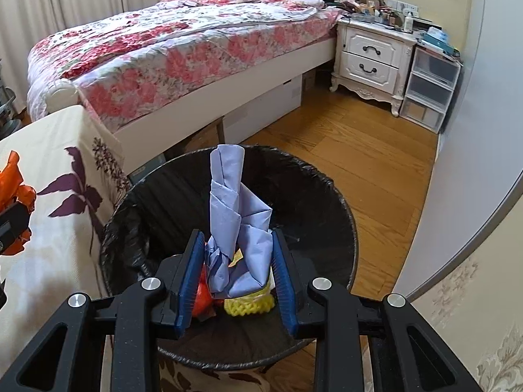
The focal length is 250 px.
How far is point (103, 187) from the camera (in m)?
0.322
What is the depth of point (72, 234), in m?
0.176
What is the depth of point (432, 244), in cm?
51.3
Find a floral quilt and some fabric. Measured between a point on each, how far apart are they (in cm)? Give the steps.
Floral quilt: pixel (132, 63), depth ≈ 61.8 cm
Fabric: pixel (240, 216), depth ≈ 11.2 cm
Difference across the image ≈ 45.5 cm
Depth difference = 61.8 - 11.2 = 50.6 cm
Straight-line distance = √(difference across the image² + depth difference²) = √(45.5² + 50.6²) = 68.0 cm
